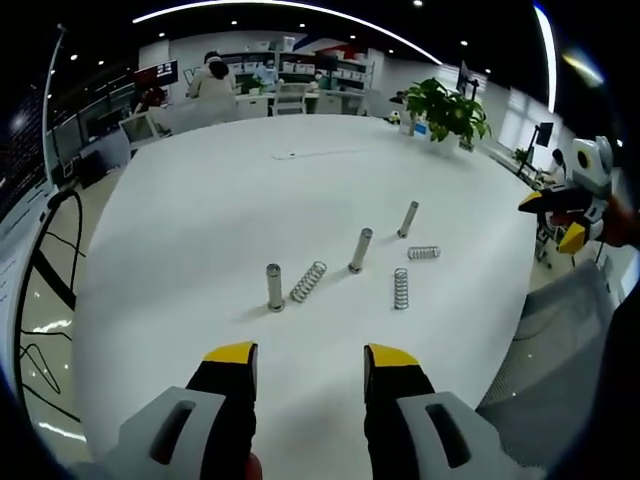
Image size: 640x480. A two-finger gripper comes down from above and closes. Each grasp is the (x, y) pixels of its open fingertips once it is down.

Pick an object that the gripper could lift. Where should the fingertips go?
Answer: [[259, 296], [290, 285]]

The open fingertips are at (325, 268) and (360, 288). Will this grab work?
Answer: No

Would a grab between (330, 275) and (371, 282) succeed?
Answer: No

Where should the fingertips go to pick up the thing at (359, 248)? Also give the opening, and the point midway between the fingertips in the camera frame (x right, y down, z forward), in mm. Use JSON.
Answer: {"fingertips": [[341, 249], [378, 256]], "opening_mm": 41, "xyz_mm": [49, 4, 228]}

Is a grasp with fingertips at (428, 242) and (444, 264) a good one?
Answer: Yes

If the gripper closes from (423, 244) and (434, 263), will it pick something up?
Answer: Yes

